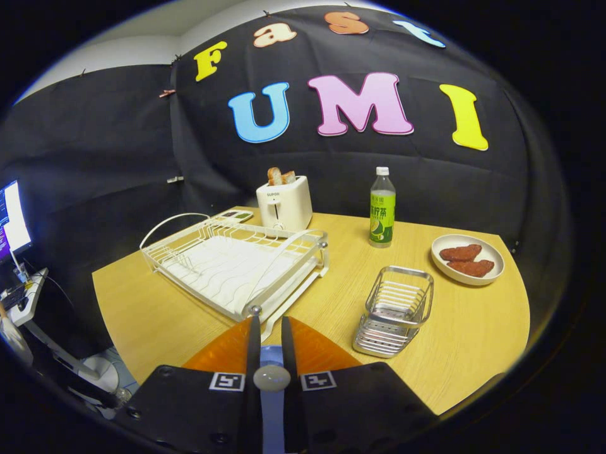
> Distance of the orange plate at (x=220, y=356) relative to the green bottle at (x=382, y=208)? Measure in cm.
45 centimeters.
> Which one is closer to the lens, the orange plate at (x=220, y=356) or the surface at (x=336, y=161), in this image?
The orange plate at (x=220, y=356).
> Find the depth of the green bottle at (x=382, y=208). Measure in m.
0.44 meters.
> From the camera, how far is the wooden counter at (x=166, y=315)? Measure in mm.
284 millimeters.
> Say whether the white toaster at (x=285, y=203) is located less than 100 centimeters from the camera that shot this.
Yes.
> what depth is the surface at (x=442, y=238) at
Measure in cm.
43 centimeters.
